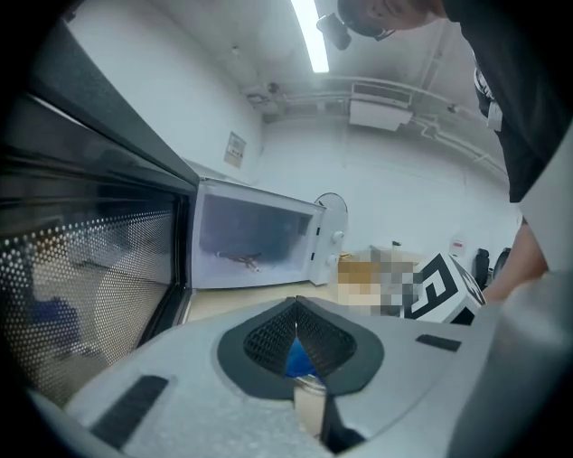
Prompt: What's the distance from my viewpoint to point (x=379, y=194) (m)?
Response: about 2.01 meters

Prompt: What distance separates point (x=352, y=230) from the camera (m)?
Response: about 2.18 meters

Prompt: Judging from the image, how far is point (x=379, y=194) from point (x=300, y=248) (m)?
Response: about 2.30 meters

